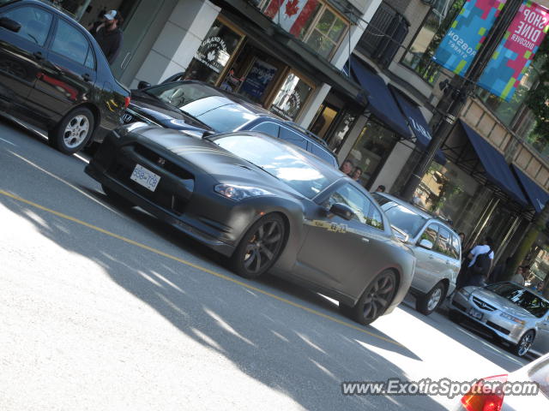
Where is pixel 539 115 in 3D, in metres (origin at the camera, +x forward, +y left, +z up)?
(29.59, -8.86, 3.02)

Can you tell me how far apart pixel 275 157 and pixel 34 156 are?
283 centimetres

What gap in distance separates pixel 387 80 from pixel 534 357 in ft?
35.7

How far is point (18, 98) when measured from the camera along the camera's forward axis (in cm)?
1110

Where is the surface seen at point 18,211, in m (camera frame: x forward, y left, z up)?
(7.22, 2.09, -0.05)

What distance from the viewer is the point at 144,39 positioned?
819 inches

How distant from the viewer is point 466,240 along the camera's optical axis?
3691cm

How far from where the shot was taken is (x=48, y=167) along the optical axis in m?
10.1

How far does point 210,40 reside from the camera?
73.3ft

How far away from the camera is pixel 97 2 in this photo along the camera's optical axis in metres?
19.8

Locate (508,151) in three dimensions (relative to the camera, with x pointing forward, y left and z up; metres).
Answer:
(36.56, -9.64, 2.25)

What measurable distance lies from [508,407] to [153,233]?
5638 millimetres

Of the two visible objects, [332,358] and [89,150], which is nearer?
[332,358]

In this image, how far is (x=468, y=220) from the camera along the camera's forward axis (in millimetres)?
36750

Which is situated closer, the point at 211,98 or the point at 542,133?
the point at 211,98

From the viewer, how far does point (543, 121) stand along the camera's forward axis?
2967 centimetres

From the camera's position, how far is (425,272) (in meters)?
17.0

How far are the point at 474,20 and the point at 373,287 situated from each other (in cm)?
1001

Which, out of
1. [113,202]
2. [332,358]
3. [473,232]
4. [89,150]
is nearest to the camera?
[332,358]

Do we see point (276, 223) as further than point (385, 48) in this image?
No

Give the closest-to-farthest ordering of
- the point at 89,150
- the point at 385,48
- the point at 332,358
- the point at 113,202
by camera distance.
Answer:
the point at 332,358
the point at 113,202
the point at 89,150
the point at 385,48

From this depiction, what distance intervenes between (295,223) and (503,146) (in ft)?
92.4

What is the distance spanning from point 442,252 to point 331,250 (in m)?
7.80
